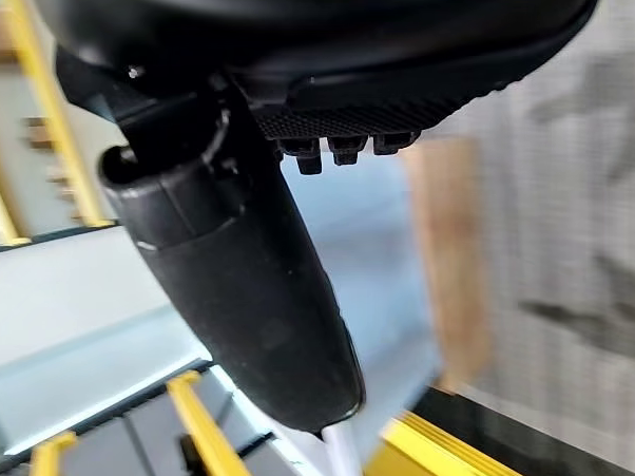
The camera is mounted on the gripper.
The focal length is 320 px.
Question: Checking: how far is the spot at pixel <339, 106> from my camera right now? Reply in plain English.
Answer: The scene depth at the spot at pixel <339, 106> is 6.2 cm.

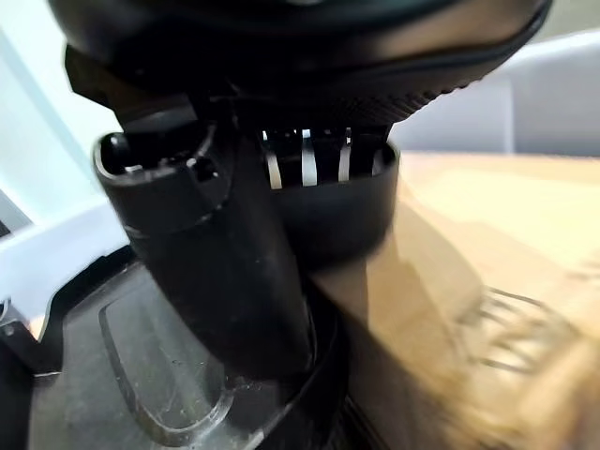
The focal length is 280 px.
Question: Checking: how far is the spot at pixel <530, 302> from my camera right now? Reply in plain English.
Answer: The scene depth at the spot at pixel <530, 302> is 7.9 cm.

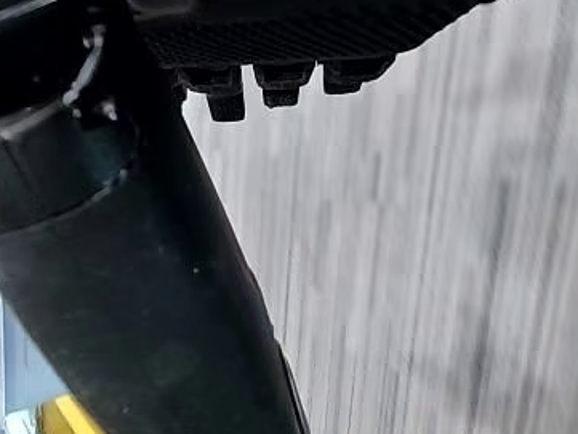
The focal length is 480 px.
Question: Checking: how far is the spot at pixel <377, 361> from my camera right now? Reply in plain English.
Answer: The scene depth at the spot at pixel <377, 361> is 77.2 cm.

